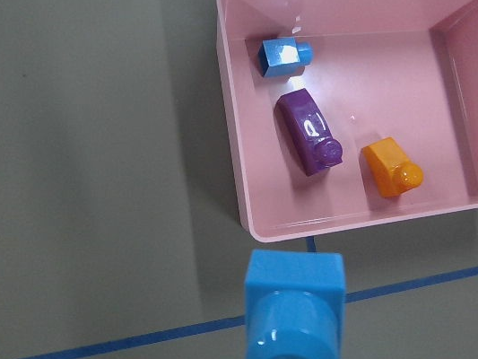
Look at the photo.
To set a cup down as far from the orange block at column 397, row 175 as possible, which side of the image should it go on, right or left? Left.
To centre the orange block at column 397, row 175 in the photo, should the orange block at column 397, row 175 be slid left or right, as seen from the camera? Left.
